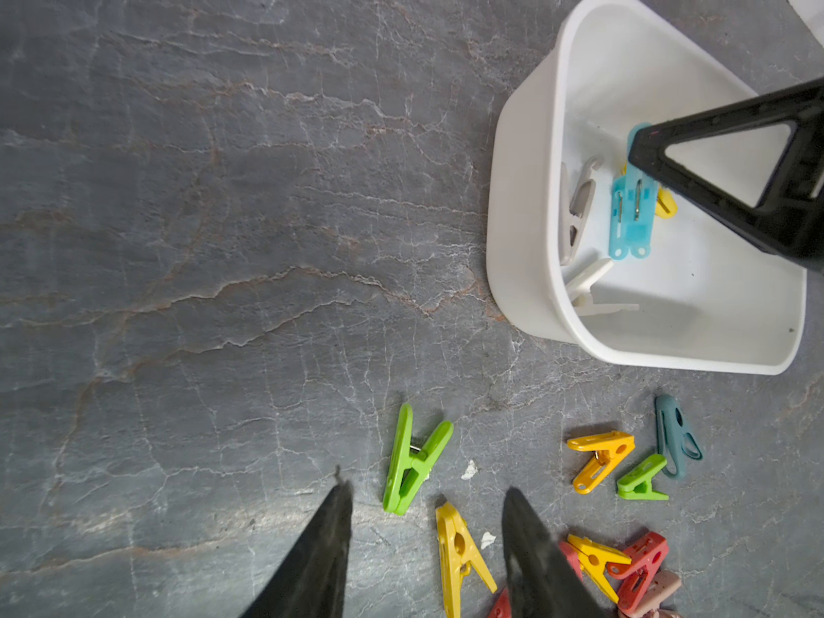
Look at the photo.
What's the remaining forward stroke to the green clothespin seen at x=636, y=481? ~4.0 inches.
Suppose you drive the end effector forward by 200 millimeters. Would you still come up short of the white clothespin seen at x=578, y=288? Nope.
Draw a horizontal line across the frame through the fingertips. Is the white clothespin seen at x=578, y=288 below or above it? Above.
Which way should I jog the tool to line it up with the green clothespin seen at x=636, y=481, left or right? Right.
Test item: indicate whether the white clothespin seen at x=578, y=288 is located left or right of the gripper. Right.
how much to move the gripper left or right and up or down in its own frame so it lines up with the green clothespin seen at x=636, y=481 Right 5.9 inches; down 5.0 inches.
